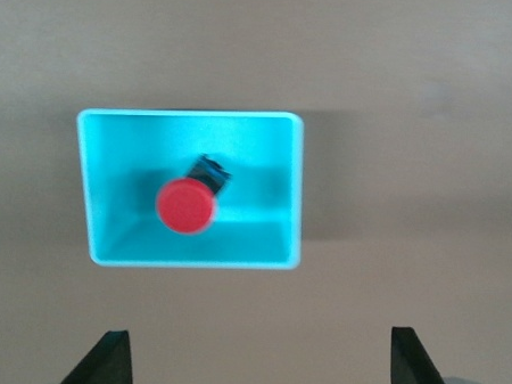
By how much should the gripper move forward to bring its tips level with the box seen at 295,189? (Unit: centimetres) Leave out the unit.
14.7
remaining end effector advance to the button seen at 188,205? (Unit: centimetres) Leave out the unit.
12.5
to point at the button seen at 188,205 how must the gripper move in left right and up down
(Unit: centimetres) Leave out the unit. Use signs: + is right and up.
(-5.7, 3.0)
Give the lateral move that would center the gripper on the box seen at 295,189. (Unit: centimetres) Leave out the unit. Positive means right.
1.3
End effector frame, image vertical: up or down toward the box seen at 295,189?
up
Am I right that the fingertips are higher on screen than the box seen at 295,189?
no
